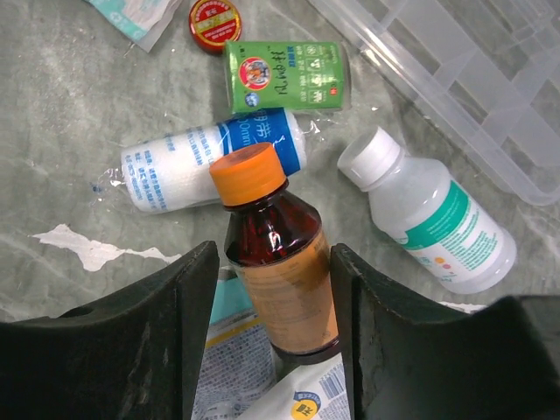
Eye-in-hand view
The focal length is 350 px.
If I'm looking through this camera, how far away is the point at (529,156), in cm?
22.6cm
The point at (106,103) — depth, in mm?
166mm
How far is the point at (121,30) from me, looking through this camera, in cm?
16.0cm
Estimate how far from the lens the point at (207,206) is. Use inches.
7.1in
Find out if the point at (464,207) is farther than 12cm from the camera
yes
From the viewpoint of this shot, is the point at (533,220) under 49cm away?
yes
